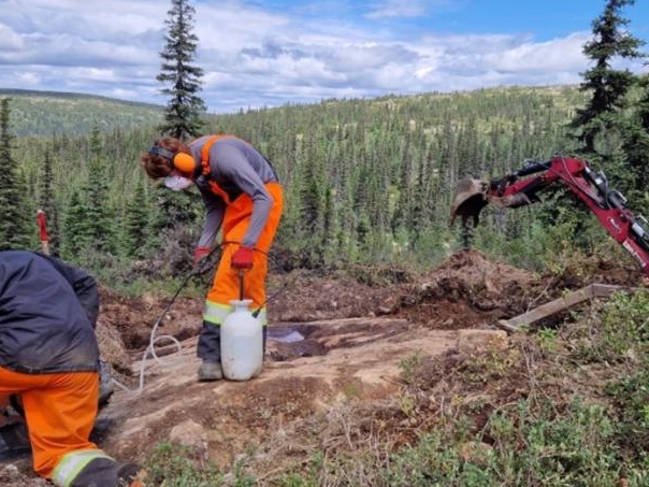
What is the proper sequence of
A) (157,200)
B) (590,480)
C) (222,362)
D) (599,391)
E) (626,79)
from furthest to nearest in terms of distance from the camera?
(157,200)
(626,79)
(222,362)
(599,391)
(590,480)

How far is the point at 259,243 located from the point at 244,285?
1.20 feet

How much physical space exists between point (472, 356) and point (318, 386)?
122cm

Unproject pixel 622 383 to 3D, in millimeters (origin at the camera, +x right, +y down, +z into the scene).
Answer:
(1874, 881, 3830)

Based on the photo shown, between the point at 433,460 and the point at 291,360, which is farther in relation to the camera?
the point at 291,360

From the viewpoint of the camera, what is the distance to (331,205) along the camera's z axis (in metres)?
70.9

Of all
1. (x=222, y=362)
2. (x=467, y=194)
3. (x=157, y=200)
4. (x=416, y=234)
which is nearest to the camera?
(x=222, y=362)

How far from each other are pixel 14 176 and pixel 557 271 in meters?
39.5

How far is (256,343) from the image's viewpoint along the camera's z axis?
519 cm

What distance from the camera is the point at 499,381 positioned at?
14.2 ft

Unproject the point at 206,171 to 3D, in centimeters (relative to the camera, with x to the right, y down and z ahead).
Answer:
(-95, -59, 530)

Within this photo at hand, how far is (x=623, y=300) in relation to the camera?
4.44 meters

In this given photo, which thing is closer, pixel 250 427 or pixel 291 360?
pixel 250 427

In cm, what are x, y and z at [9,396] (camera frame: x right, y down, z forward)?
(-215, 105, 461)

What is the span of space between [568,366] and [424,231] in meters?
58.8

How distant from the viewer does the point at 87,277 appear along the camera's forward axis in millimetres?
4830

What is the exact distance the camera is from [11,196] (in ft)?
134

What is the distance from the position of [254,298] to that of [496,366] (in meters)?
2.05

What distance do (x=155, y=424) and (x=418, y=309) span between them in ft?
14.7

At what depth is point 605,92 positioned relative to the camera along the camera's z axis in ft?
63.5

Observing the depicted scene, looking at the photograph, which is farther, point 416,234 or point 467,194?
point 416,234

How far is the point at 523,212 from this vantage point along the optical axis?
2359 inches

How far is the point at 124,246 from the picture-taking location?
166 feet
